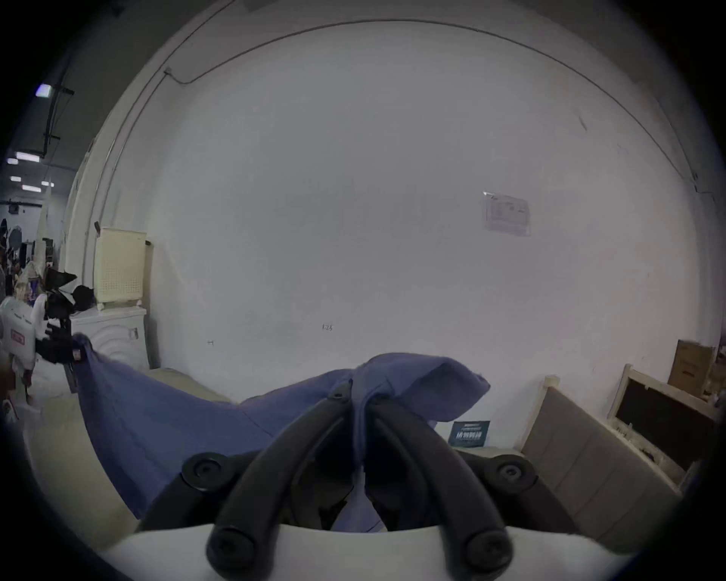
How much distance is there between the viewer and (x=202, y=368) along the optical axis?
0.917 metres

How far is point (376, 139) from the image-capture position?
770 mm

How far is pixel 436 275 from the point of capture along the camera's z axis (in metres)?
0.747

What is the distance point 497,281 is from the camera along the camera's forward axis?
70.9 cm

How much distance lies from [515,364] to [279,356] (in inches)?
38.53

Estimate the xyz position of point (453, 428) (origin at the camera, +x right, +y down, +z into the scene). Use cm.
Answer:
(38.2, 58.0, 73.2)

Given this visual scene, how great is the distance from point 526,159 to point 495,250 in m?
0.493

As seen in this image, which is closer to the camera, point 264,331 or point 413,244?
point 413,244

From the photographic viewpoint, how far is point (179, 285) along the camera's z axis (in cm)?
95.5

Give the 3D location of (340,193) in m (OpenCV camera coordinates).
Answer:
(-0.088, -0.385, 0.797)

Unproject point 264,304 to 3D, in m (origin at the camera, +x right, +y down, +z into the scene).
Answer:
(-0.416, 0.057, 0.848)

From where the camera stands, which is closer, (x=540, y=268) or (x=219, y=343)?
(x=540, y=268)

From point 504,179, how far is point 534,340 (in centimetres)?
67.6

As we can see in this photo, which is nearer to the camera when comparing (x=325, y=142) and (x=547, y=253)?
(x=547, y=253)

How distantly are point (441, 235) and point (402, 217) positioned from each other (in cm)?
15.7

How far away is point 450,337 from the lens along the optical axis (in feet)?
2.426

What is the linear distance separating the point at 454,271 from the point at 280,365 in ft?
2.600

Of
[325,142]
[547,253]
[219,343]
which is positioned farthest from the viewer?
[219,343]

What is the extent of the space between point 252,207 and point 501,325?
1.170 m

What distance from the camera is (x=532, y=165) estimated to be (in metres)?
0.653

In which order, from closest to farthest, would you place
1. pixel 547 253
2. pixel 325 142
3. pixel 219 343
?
1. pixel 547 253
2. pixel 325 142
3. pixel 219 343

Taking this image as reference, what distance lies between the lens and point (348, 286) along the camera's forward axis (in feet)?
2.602

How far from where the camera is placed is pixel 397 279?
2.517ft
